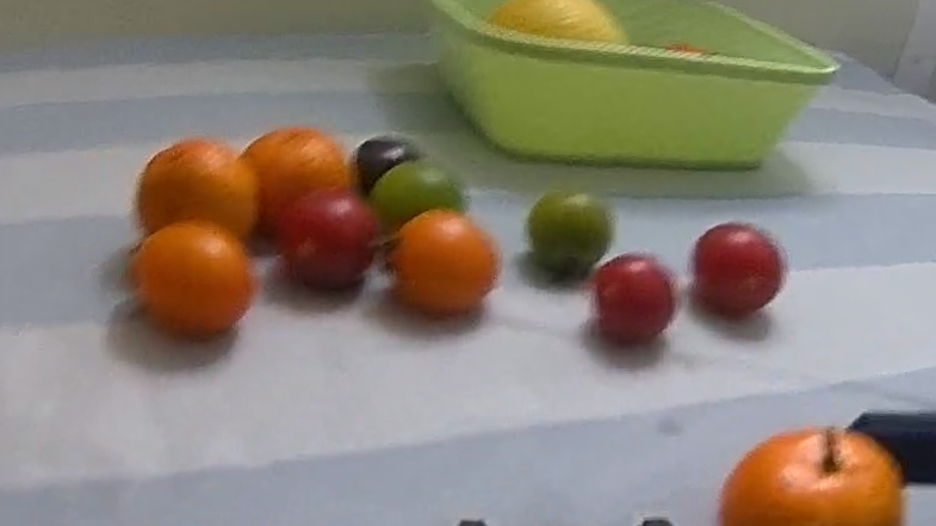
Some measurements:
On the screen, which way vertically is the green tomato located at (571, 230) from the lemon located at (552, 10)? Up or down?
Down.
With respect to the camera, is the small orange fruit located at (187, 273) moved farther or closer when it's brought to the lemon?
Farther.
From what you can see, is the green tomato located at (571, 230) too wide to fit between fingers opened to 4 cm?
No.
